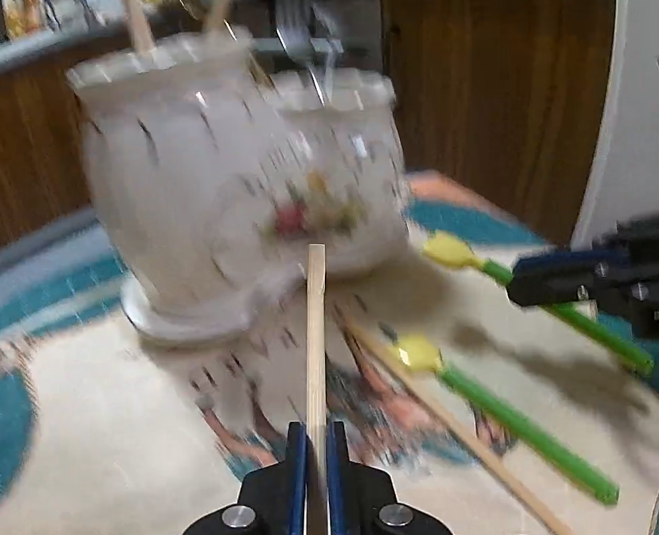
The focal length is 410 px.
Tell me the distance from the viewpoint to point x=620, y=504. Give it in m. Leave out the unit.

0.129

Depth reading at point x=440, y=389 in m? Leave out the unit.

0.192

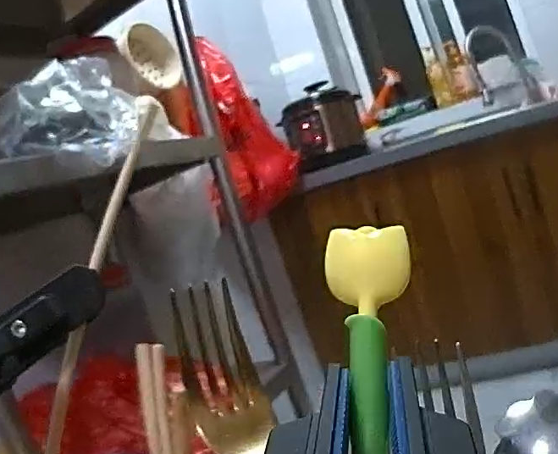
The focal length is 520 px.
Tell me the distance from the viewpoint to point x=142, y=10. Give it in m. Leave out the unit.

1.375

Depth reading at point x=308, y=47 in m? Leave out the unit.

2.028

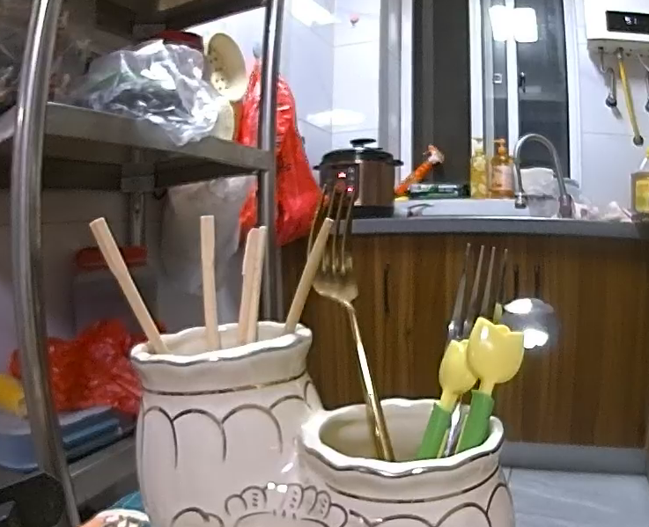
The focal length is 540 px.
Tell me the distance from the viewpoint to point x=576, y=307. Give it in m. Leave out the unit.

1.474

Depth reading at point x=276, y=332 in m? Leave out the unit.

0.269

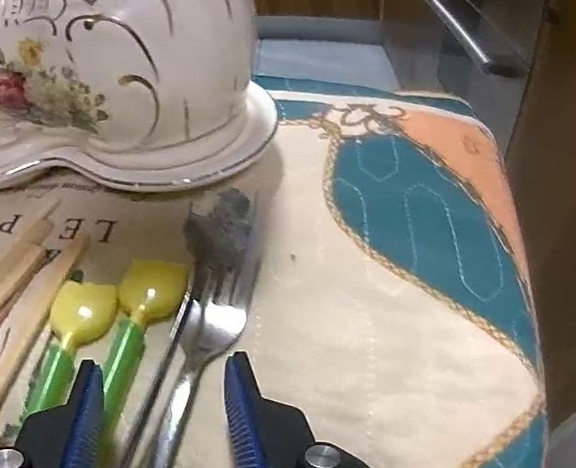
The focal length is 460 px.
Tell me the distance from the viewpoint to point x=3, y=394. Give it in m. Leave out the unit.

0.128

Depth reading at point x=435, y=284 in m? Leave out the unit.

0.172

